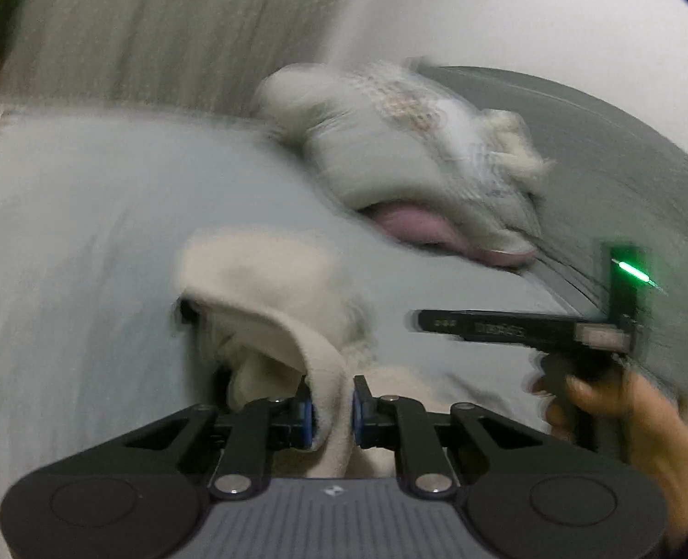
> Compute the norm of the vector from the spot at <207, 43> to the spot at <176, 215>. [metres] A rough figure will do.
They're about 1.98 m apart.
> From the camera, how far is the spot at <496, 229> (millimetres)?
799 mm, roughly.
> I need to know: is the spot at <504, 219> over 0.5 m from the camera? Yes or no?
yes
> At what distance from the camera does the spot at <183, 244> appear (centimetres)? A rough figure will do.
Maybe 44 cm.
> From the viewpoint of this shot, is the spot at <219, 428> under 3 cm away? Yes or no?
no
